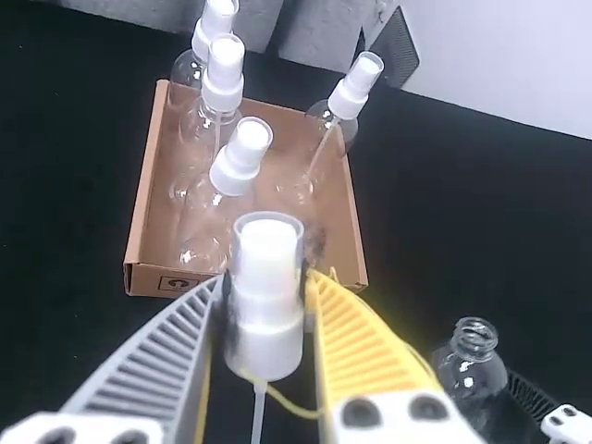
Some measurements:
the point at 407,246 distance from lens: 39 cm
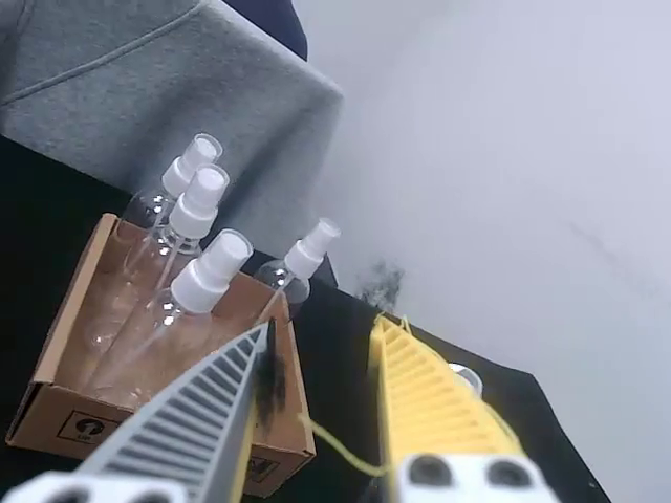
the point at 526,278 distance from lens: 90 cm
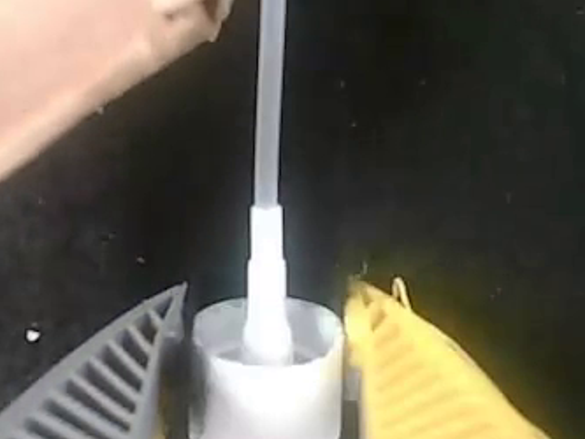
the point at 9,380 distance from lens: 13 cm
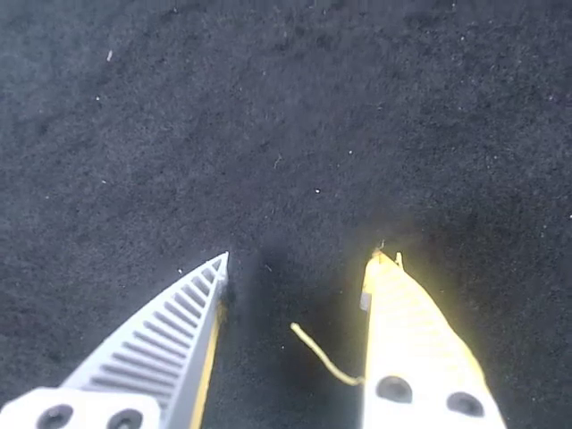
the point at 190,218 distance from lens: 14 cm
